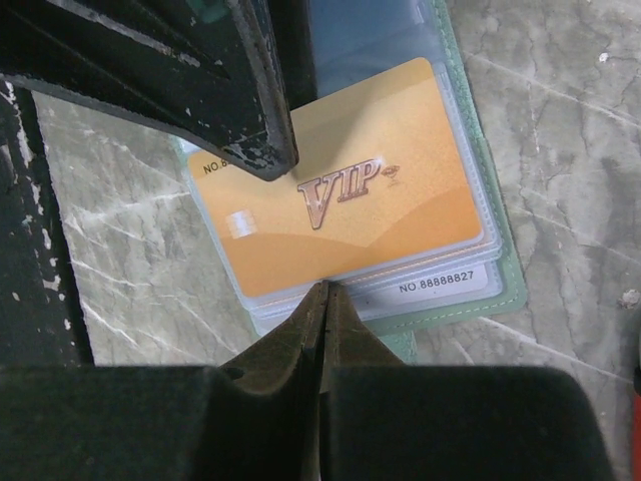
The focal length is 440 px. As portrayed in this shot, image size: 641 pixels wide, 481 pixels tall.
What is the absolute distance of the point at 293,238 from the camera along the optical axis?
14.9cm

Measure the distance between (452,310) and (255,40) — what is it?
10.9cm

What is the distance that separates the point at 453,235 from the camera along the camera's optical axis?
0.14m

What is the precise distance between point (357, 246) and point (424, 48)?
6.3 centimetres

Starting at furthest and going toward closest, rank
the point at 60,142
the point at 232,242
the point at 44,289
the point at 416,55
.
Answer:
the point at 44,289 → the point at 60,142 → the point at 232,242 → the point at 416,55

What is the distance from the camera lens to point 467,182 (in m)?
0.13

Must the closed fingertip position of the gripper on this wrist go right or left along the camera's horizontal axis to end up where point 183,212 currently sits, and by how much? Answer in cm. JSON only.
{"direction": "left", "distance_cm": 5.7}

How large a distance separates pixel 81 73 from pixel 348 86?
7.0 cm

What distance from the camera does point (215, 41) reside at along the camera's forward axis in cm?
9.1

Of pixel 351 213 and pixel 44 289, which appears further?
pixel 44 289

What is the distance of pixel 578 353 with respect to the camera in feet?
0.47

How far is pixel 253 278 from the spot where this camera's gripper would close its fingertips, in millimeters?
29

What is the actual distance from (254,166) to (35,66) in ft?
0.17

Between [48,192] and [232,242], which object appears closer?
[232,242]

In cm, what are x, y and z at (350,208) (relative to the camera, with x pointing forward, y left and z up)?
(14.0, -1.0, 1.0)

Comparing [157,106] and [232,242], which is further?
[232,242]

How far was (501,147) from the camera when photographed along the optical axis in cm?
13.2

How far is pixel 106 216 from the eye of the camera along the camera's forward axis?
0.19m

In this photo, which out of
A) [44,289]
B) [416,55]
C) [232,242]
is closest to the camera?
[416,55]

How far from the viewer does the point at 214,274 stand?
180 mm

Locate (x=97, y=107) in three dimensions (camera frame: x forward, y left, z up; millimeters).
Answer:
(102, 51, 30)

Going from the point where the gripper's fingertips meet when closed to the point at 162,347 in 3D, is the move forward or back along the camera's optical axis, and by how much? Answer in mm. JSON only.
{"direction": "forward", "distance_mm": 52}

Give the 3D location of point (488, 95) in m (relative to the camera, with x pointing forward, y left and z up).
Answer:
(0.129, -0.051, 0.044)

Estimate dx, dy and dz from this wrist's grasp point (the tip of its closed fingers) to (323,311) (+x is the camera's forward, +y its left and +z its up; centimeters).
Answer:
(-3.5, 0.2, 0.0)

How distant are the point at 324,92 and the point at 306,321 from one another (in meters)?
0.07

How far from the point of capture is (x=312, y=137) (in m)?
0.14

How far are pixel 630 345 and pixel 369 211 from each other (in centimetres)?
9.9
